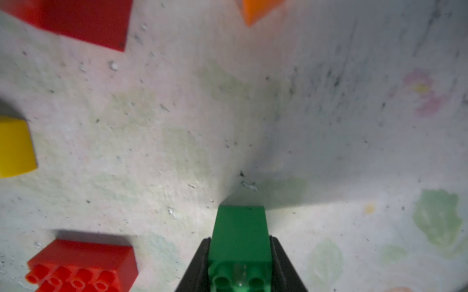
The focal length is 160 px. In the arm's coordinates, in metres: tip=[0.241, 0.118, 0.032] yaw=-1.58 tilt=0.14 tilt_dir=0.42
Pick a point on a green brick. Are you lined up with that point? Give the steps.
Green brick: pixel (239, 253)
Going straight down, the gripper lands at: (237, 245)
Offset right in the picture: about 0.003 m
Offset up in the picture: about 0.011 m, after correcting for the viewing angle (in raw pixels, the point is below the landing spot)
Picture right, in the arm's axes = (cos(yaw), sin(yaw)) = (cos(-1.58), sin(-1.58)) = (-0.009, -1.000)
Picture up, in the arm's axes = (-sin(yaw), cos(yaw)) = (1.000, -0.009)
Move = offset right * picture right + offset up * picture up = 0.003 * (-0.009, -1.000) + 0.011 * (1.000, -0.009) = (0.011, -0.003) m
Target = tip + move = (0.241, 0.118) + (0.011, -0.003) = (0.252, 0.115) m
Distance to move = sqrt(0.011^2 + (-0.003)^2) = 0.011 m
Lined up (within 0.02 m)? 0.011 < 0.02, so yes
